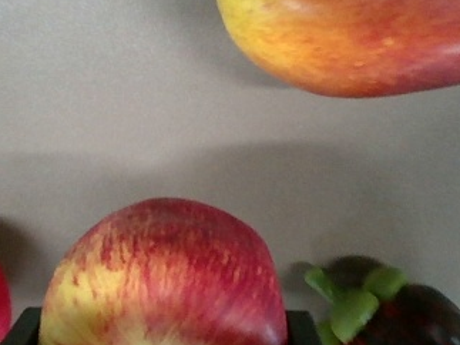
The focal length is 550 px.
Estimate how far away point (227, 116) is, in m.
0.226
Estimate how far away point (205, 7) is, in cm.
21.3
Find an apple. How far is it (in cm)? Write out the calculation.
Position in the image: (163, 337)
Endpoints: (40, 338), (286, 338)
Span in pixels = 286 - 40 = 246 px
True span ~ 6.3 cm
Distance from the camera = focal length * true span / span in pixels = 550 * 6.3 / 246 = 14.1 cm
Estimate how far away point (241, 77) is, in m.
0.221
